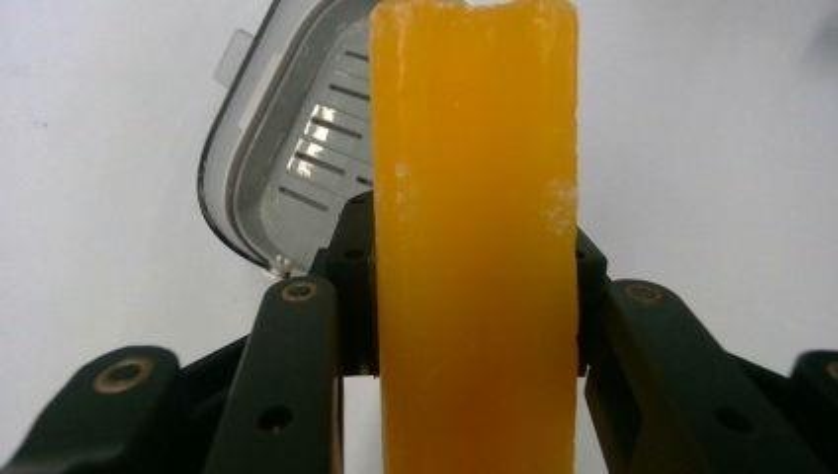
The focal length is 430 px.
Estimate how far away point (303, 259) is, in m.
0.168
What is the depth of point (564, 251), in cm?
7.3
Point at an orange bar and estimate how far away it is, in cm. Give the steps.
Position in the image: (475, 64)
Opposite edges: (378, 237), (574, 237)
Size in the image = 574 − 378 = 196 px
True size ≈ 3.3 cm
Depth = focal length × true size / size in the image = 430 × 3.3 / 196 = 7.2 cm
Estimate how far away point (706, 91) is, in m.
0.210
